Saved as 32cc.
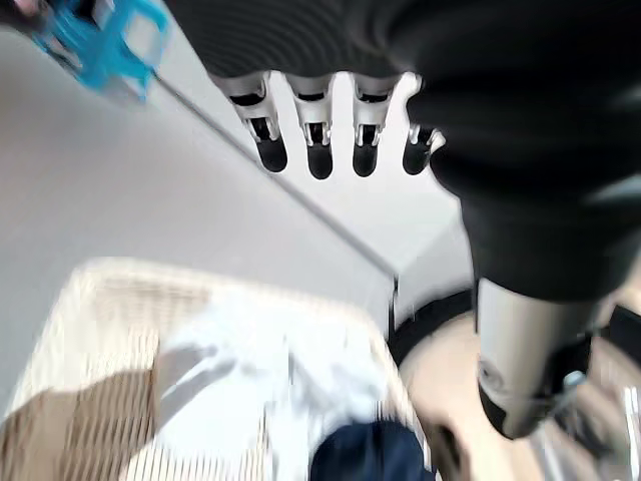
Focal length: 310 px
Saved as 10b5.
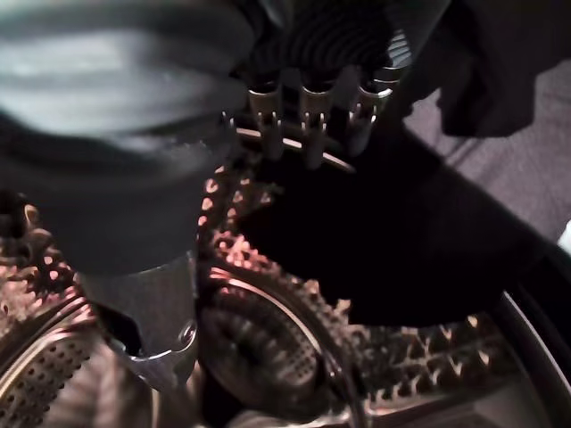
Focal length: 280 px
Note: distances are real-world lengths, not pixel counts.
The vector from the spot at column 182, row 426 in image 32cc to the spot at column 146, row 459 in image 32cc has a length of 3.0 centimeters.
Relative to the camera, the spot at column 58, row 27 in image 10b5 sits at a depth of 3.8 centimeters.
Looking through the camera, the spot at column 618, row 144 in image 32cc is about 4.5 centimeters away.
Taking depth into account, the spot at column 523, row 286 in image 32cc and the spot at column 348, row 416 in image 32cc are 27.8 centimeters apart.
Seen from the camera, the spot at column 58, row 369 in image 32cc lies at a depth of 20.9 centimeters.
